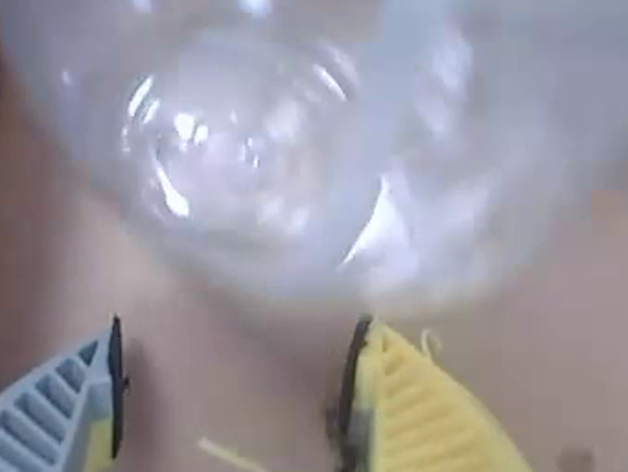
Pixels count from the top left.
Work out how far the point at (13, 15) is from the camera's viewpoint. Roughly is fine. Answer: about 5 inches
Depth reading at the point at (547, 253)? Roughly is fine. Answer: about 6 inches
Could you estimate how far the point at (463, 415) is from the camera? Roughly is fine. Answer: about 4 inches
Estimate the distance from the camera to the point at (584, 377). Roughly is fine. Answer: about 6 inches
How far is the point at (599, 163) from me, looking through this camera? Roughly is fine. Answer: about 6 inches
